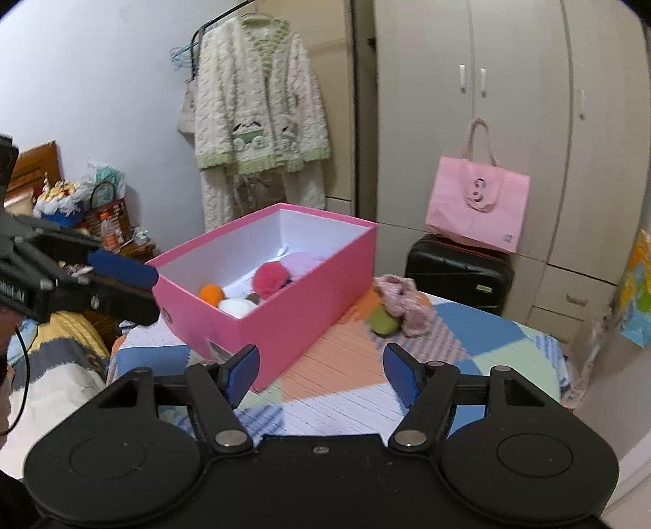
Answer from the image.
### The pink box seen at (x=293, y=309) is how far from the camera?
326 mm

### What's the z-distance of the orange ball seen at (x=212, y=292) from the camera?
432 mm

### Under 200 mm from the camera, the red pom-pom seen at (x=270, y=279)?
no

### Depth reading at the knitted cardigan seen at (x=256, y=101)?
933 mm

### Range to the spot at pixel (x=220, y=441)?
53 mm

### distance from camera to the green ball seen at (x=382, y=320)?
385 mm

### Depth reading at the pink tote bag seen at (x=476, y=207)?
840 mm

